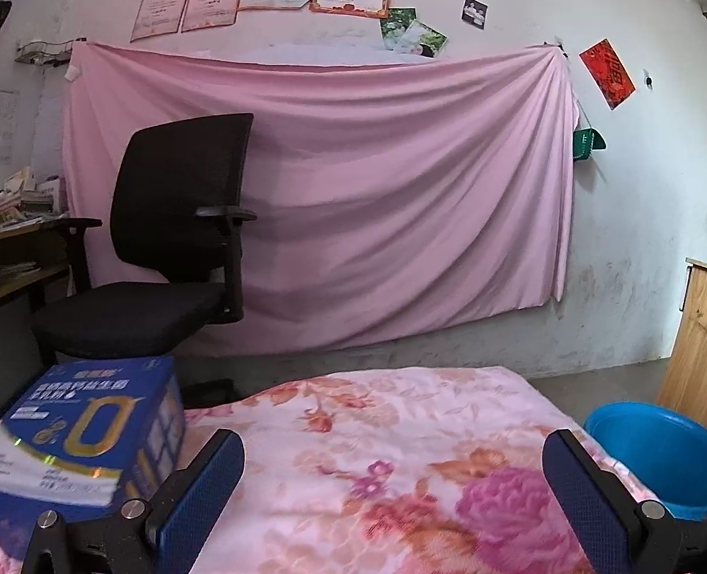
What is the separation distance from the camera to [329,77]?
3.258ft

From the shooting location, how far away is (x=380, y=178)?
110.3 cm

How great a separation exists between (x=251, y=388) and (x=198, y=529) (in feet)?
4.12

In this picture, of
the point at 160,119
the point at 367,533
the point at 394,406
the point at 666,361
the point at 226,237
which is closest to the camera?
the point at 367,533

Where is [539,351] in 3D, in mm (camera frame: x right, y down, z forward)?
(845, 278, 1436)

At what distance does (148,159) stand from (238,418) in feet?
3.00

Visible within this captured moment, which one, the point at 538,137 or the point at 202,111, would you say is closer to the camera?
the point at 202,111

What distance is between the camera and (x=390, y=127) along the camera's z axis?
1076 millimetres

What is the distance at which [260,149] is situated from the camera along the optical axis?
1022 mm

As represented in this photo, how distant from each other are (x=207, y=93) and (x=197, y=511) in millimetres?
1158

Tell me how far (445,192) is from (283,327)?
707mm

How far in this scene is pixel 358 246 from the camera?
113.8 cm

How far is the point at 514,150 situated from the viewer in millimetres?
1149

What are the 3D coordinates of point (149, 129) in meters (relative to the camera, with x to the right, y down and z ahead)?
(-0.642, -0.508, 0.900)

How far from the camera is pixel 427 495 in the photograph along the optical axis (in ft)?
0.73

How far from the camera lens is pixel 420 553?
0.550 ft

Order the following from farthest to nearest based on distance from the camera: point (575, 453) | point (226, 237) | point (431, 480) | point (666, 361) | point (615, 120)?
point (666, 361), point (615, 120), point (226, 237), point (431, 480), point (575, 453)

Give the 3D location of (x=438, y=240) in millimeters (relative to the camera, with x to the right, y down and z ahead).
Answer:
(288, -162, 1183)

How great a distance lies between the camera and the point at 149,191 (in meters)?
0.88

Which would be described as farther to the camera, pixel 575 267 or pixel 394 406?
pixel 575 267

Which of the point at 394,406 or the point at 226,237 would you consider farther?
the point at 226,237

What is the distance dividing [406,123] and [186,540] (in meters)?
1.20

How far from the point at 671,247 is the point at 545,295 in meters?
1.19
